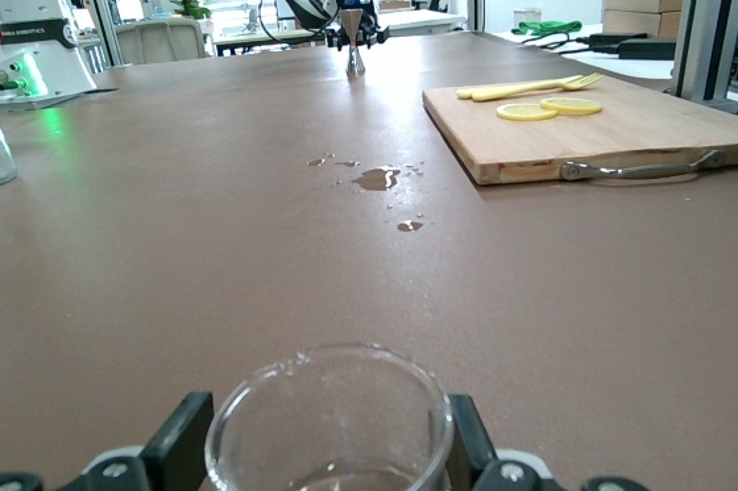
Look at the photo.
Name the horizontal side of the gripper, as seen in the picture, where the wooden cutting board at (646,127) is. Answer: right
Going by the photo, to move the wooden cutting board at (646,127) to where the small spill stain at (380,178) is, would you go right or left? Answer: left
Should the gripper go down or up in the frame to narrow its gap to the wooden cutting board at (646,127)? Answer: up
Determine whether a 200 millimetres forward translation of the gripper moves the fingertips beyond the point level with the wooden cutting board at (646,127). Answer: no
